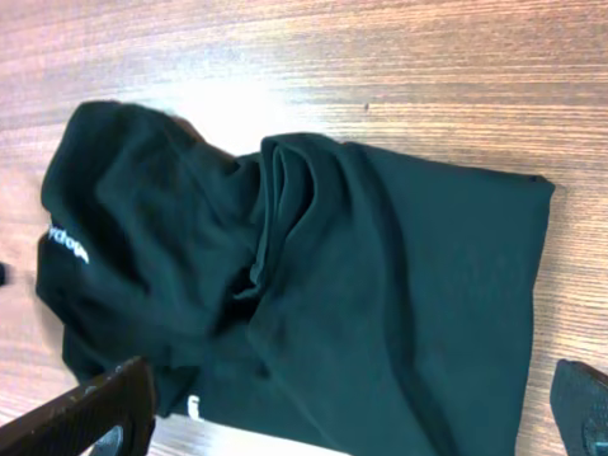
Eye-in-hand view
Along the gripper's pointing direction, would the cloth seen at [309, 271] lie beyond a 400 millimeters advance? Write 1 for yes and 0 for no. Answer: 0
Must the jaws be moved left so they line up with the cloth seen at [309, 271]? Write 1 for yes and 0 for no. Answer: 1
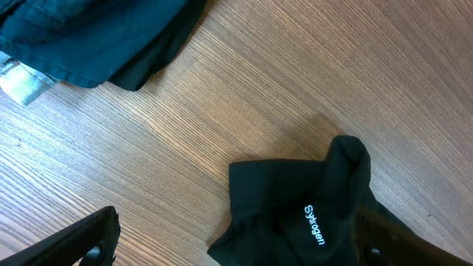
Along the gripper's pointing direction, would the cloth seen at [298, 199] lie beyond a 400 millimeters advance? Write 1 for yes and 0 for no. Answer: 0
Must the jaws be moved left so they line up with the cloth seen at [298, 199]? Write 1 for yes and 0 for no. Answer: 0
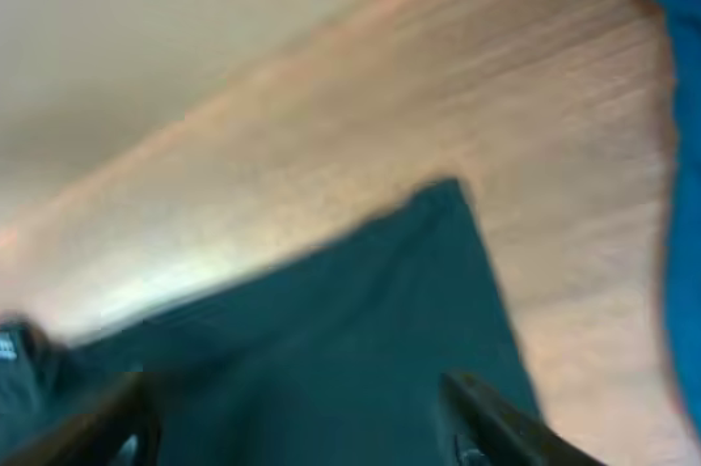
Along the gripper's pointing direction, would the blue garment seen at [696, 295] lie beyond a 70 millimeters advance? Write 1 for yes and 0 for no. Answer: 1
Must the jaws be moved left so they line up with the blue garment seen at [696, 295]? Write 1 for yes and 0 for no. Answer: 0
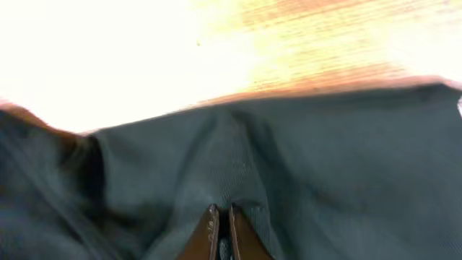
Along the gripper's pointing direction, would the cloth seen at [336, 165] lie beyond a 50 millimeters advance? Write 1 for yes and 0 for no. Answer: 0
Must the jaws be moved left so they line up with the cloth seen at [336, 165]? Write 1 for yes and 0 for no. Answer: 0
